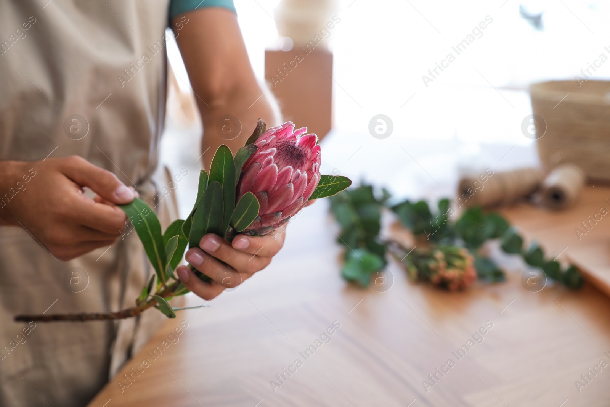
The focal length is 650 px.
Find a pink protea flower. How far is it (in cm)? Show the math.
Pixel: (280, 175)
Edge pixels: (259, 234), (300, 127)
Span in pixels = √((300 − 259)² + (234 − 127)²) = 115 px
Actual span ≈ 8.9 cm
Distance from the camera = focal length × actual span ÷ span in pixels = 650 × 8.9 ÷ 115 = 50.3 cm
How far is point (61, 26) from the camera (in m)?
0.74
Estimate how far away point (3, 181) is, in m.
0.66
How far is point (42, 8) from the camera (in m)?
0.72
